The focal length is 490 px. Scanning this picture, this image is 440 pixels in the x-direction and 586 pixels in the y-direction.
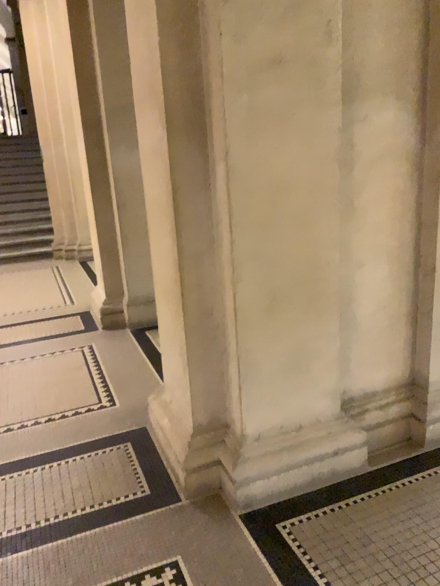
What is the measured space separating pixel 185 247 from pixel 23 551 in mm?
1437

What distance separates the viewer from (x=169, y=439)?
2.58 metres

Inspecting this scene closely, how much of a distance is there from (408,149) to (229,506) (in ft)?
6.06

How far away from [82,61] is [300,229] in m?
3.05

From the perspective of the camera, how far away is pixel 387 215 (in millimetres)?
2363

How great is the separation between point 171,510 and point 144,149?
1616 millimetres

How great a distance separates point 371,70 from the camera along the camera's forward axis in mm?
2146

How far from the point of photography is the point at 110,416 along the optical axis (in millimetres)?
3051

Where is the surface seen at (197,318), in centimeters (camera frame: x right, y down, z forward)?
(-10, 14, 220)

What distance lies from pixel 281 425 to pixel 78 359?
2.18 meters

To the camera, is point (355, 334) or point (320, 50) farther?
point (355, 334)

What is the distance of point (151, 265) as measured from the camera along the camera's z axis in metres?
2.44

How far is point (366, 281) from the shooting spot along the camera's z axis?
2.41 meters

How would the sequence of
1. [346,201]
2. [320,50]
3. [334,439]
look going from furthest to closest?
[334,439] → [346,201] → [320,50]

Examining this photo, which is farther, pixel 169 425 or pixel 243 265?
pixel 169 425

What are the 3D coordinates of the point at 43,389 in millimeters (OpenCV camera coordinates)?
(-1237, 724, 3469)

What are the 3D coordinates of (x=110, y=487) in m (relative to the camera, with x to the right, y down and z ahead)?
(-0.53, 0.98, 2.39)

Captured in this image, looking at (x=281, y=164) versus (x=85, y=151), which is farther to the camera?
(x=85, y=151)

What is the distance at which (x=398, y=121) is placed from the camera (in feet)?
7.44

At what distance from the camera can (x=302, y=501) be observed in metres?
2.22

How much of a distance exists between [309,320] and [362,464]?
816mm

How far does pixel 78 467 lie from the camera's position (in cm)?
257

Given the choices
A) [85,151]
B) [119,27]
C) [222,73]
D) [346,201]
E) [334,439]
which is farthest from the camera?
[85,151]
